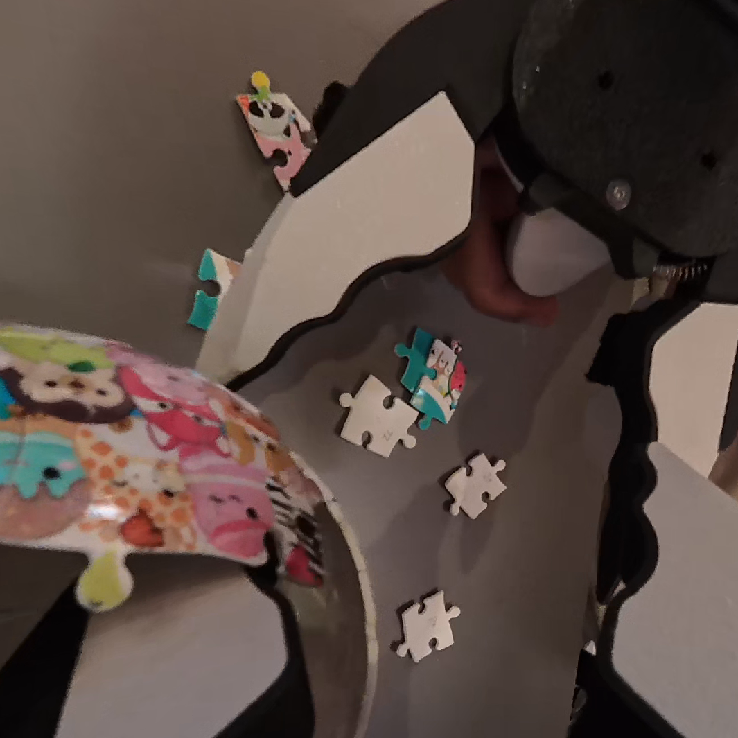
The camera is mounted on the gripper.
The spot at pixel [644, 693] — depth? About 57 millimetres
Is the spot at pixel [349, 725] or is the spot at pixel [199, 248] the farther one from the camera? The spot at pixel [199, 248]
Estimate the real-world distance between the spot at pixel [271, 86] and the spot at pixel [199, 248]. About 61 millimetres
Is the camera closer to the spot at pixel [62, 686] than to the spot at pixel [605, 181]? Write 1 for yes and 0 for no. 1
Find the depth of the spot at pixel [132, 364]. About 98 millimetres
From the spot at pixel [62, 686], how far is the spot at pixel [644, 693]? About 72 millimetres
please estimate depth for the spot at pixel [271, 86] About 216 millimetres
distance the spot at pixel [605, 181] and the spot at pixel [132, 364] About 107 millimetres
